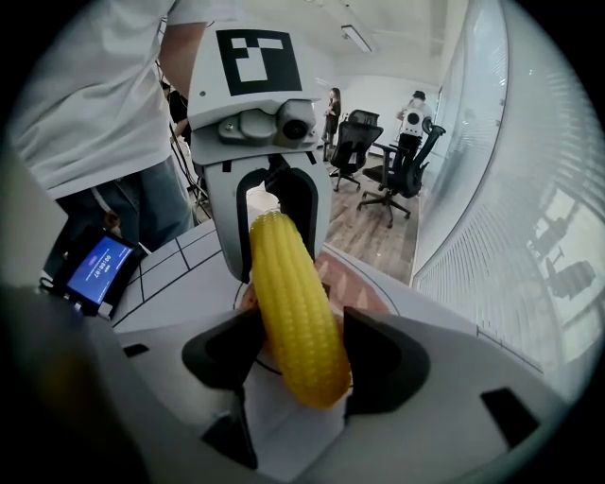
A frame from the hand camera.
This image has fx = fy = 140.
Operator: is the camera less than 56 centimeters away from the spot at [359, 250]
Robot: No
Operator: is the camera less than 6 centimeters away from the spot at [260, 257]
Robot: No
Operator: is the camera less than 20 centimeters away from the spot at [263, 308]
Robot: Yes
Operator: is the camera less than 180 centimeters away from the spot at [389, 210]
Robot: Yes
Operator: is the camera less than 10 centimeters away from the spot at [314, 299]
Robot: Yes
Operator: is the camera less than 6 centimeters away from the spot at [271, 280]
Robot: No
